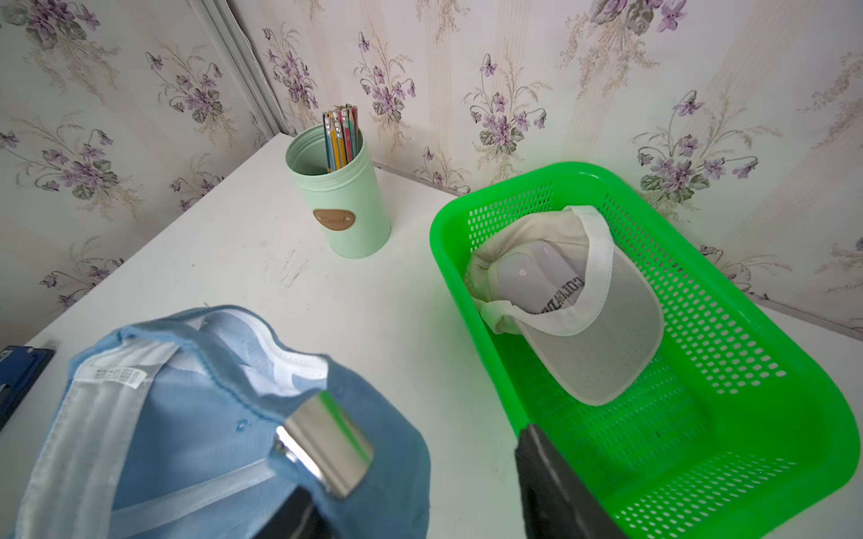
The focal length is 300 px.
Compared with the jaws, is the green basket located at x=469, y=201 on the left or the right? right
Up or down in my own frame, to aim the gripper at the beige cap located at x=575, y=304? down
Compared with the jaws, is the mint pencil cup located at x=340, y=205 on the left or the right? left
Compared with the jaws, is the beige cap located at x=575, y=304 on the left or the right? right
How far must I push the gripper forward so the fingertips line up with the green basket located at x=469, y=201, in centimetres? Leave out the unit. 33.3
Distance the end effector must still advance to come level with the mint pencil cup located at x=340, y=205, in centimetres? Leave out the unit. 32.3
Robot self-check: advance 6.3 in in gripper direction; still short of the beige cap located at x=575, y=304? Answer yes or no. Yes
